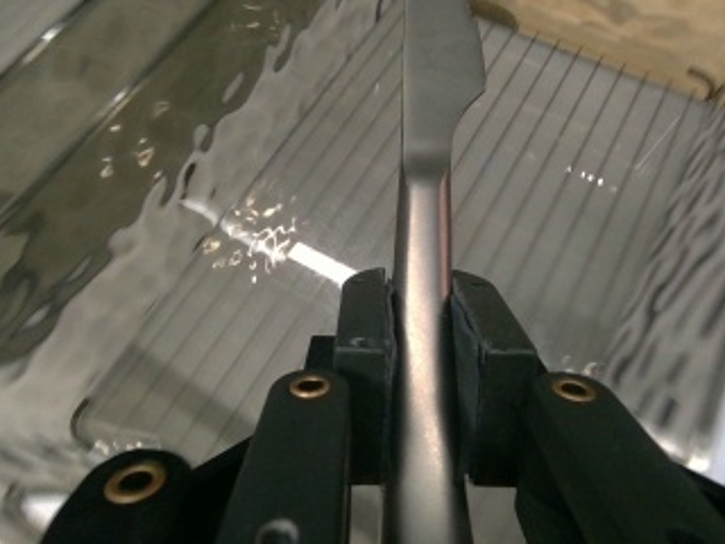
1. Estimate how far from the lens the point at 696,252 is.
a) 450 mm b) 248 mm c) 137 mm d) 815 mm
c
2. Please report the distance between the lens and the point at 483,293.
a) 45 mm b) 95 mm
b
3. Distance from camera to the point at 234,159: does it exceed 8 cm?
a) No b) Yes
b
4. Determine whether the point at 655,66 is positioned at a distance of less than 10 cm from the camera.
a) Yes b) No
b
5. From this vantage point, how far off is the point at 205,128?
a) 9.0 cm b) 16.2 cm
b
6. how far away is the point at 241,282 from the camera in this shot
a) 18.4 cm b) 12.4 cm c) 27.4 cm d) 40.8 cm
a
